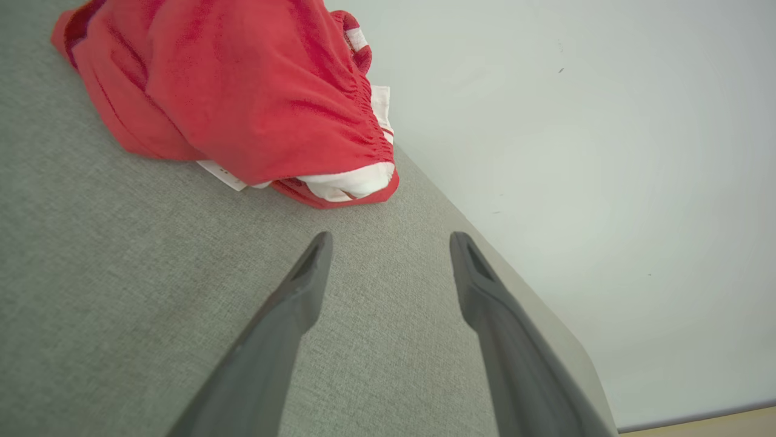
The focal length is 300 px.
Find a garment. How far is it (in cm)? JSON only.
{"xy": [243, 98], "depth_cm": 12.7}
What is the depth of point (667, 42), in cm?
42.3
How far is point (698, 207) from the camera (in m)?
0.564
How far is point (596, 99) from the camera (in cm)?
48.5
